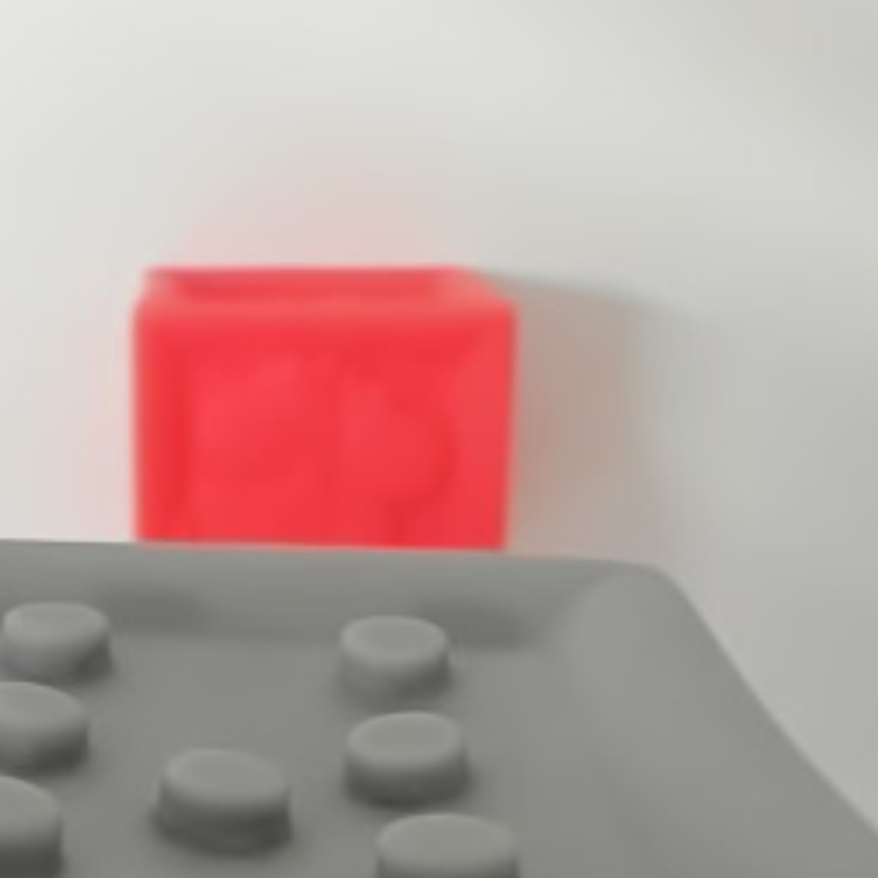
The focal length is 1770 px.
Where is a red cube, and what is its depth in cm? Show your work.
Position in the image: (320, 407)
Opposite edges: (138, 409), (508, 409)
Size in pixels = 508 - 138 = 370 px
Physical size: about 5.3 cm
Depth = focal length * physical size / size in pixels = 1770 * 5.3 / 370 = 25.4 cm
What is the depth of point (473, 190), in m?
0.293
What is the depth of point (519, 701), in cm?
9.5
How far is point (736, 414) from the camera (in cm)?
30.4
